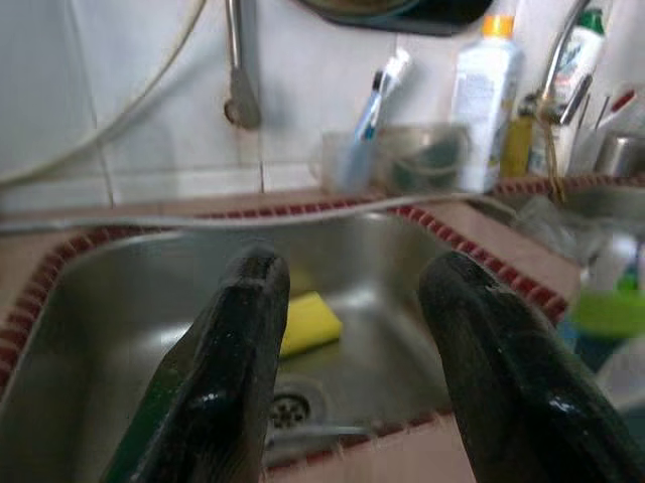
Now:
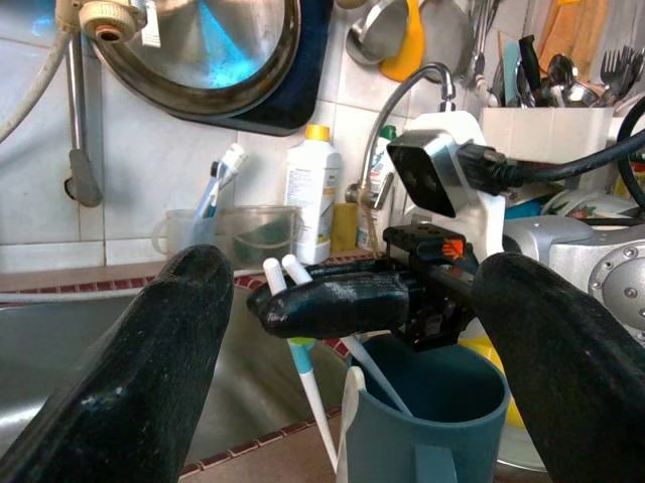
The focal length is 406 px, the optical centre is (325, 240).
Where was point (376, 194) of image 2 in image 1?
[563, 105]
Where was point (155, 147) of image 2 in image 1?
[309, 60]
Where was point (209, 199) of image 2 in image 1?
[368, 118]
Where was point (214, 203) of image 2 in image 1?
[374, 122]
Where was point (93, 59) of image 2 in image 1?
out of view
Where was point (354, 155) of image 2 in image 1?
[535, 56]
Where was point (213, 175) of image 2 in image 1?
[375, 88]
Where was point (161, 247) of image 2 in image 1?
[317, 172]
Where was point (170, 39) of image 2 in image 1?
out of view
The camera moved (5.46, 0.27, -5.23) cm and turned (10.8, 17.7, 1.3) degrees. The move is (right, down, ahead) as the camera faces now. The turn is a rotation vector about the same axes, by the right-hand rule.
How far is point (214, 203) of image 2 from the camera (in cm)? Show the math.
In image 1: (374, 122)
Lens distortion: small
Without the rotation = (374, 122) rotated by (-10.8, -17.7, -1.3) degrees = (246, 202)
Shift in x = 246 − 214 = 32 px
Pixels from centre = 246 − 325 = -79 px
Depth = (focal length × move right − pixels from centre × move ahead) ÷ shift = (406 × 5.46 − (-79) × (-5.23)) ÷ 32 = (2216.76 − 413.17) ÷ 32 = 1803.59 ÷ 32 = 56.4 cm
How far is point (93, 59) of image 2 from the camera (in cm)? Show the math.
In image 1: out of view, so can't triangulate
Estimated depth ≈ 50.0 cm
